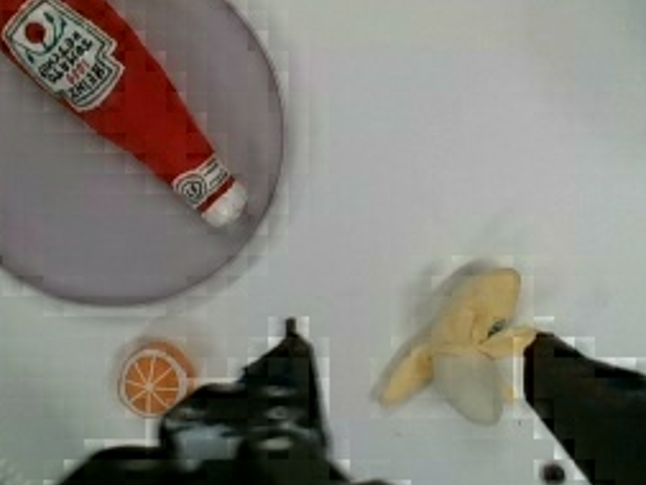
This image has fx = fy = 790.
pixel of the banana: <463, 343>
